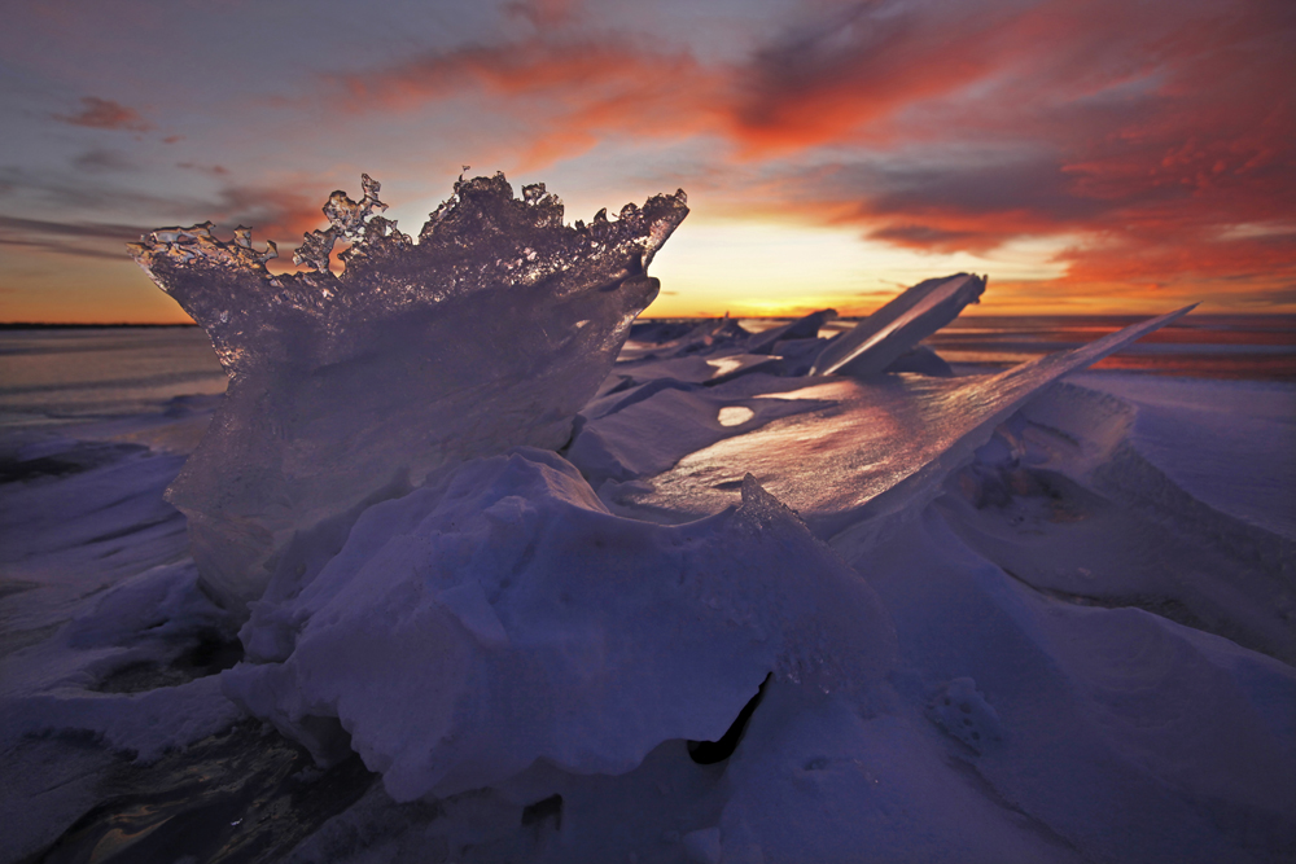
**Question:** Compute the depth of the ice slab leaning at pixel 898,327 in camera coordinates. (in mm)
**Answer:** The ice slab leaning at pixel 898,327 is at a depth of 1822 millimeters.

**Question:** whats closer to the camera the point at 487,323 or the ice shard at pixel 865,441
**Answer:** Between the ice shard at pixel 865,441 and the point at 487,323, the nearer to the camera turns out to be the point at 487,323.

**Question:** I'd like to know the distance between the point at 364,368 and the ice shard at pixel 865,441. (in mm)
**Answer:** Straight-line distance, the point at 364,368 to the ice shard at pixel 865,441: 838 millimeters.

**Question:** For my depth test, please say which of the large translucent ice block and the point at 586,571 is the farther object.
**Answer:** In terms of distance to the camera, between the large translucent ice block and the point at 586,571 the larger belongs to the large translucent ice block.

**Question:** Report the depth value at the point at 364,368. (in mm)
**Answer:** From the viewpoint of this photo, the point at 364,368 is 890 millimeters away.

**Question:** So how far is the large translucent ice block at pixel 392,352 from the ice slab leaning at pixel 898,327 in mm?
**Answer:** The actual distance between the large translucent ice block at pixel 392,352 and the ice slab leaning at pixel 898,327 is close to 1422 millimeters.

